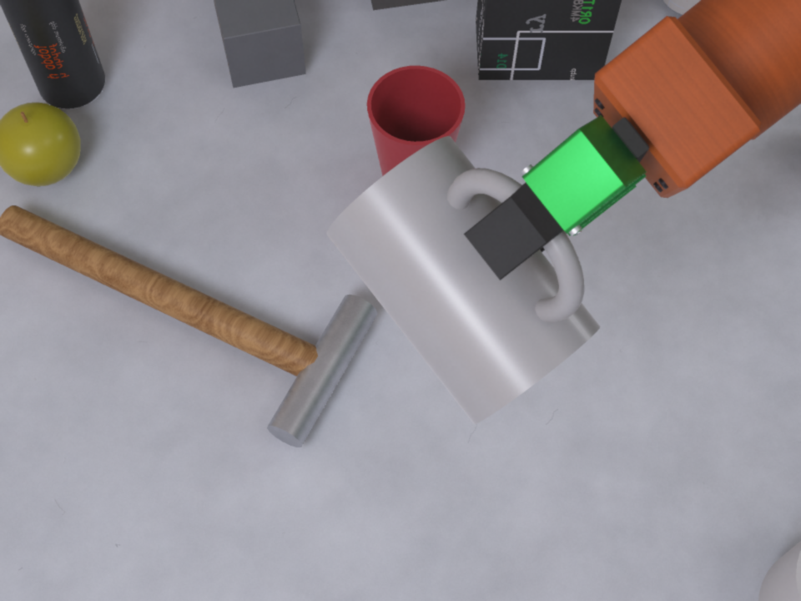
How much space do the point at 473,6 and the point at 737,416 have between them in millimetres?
404

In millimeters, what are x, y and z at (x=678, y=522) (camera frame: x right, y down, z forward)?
(184, 146, 746)

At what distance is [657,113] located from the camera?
40.4 centimetres

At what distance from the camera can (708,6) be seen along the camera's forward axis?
437 mm

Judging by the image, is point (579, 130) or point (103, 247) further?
point (103, 247)

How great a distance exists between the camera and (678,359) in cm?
80.0

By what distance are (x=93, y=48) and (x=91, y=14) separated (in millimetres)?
87

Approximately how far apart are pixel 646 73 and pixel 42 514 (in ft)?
1.706

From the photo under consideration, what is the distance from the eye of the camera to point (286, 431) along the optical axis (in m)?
0.745

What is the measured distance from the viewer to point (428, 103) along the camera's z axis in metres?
0.834

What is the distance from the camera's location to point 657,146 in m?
0.405

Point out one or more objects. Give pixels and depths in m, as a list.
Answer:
- hammer (214, 318): 0.785 m

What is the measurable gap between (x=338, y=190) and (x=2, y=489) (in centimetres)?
32.1

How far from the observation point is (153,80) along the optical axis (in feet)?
2.981

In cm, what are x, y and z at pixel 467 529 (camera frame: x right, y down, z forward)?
(4.4, 15.0, 74.3)

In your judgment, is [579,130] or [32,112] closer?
[579,130]

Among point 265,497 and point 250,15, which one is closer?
point 265,497

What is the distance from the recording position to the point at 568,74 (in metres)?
0.905
